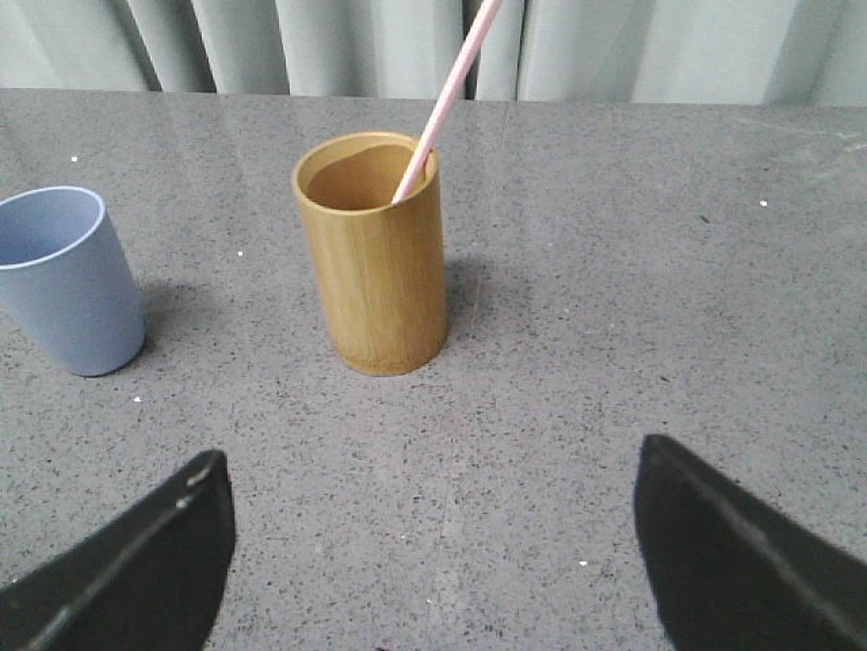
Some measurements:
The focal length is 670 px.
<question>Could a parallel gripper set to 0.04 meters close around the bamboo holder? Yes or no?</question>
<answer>No.</answer>
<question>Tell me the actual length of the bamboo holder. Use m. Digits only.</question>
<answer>0.147</answer>
